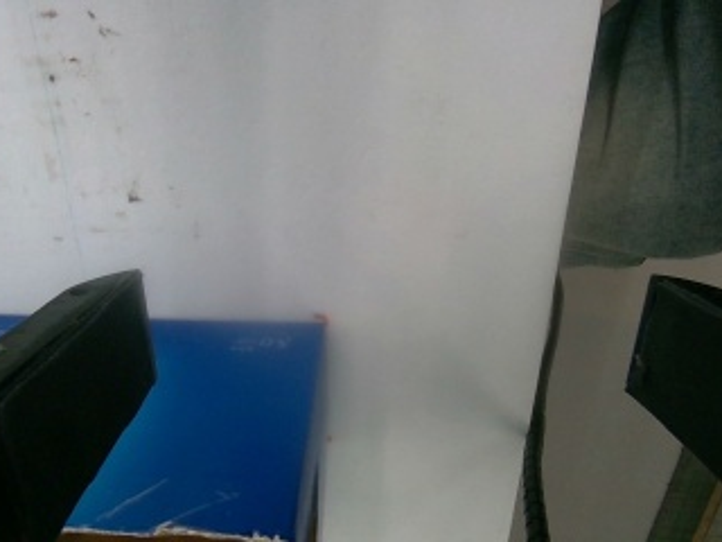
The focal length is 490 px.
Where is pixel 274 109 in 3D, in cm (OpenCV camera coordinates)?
(-4.8, -9.0, 27.0)

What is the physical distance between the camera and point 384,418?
0.345m

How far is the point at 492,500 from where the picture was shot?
37.3cm

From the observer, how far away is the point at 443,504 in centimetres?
37.4

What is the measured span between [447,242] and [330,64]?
0.401 feet

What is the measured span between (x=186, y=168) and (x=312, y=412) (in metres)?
0.156

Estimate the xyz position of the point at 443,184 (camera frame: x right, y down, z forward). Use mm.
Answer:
(48, -50, 287)

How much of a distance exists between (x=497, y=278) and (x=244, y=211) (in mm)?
160

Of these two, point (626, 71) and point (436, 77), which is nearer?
point (436, 77)

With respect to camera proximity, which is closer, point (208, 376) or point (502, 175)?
point (208, 376)

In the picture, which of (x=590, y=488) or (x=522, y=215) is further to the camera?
(x=590, y=488)

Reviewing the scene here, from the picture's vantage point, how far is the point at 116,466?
0.195m

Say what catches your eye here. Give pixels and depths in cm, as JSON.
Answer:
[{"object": "blue box", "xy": [224, 430], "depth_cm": 22.2}]

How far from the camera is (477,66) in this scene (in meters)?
0.265

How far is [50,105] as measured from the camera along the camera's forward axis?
268 mm

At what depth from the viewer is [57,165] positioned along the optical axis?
28.0 cm

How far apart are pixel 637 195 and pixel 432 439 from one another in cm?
24.7

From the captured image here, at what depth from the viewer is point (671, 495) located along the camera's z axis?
117.6 centimetres
